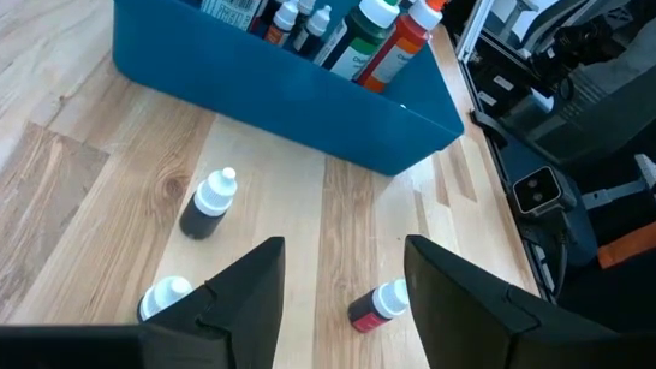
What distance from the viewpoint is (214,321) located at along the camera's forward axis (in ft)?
0.197

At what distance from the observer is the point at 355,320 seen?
22.7 cm

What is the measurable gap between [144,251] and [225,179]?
0.178 ft

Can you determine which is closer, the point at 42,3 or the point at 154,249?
the point at 154,249

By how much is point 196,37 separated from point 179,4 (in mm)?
21

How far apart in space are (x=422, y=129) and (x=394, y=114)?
0.090ft

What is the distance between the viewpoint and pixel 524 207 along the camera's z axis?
42.7 cm

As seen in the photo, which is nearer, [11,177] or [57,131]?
[11,177]

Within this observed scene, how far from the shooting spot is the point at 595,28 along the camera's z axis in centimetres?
76.0

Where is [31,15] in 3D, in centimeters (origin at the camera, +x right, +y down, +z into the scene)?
(-18.1, -10.3, 22.8)

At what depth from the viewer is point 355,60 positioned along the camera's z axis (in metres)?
0.328

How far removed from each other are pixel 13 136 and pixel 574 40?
92.9 centimetres

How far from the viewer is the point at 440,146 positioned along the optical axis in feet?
0.991

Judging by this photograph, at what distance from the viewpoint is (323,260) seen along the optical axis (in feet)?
0.811

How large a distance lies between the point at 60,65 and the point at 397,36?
0.263 metres

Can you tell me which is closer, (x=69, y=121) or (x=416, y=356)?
(x=69, y=121)

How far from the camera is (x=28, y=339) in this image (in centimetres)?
3.3

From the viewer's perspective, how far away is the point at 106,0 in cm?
27.3

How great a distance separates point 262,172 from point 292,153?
0.037m

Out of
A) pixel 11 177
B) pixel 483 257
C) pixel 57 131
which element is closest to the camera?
pixel 11 177

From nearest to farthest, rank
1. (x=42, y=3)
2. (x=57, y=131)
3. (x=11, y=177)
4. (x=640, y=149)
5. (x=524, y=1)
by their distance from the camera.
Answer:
(x=11, y=177) < (x=57, y=131) < (x=42, y=3) < (x=640, y=149) < (x=524, y=1)

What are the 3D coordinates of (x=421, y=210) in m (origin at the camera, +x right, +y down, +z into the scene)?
(0.080, 0.023, 0.342)

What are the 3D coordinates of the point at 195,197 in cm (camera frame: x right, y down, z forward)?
(-6.6, 0.7, 19.0)
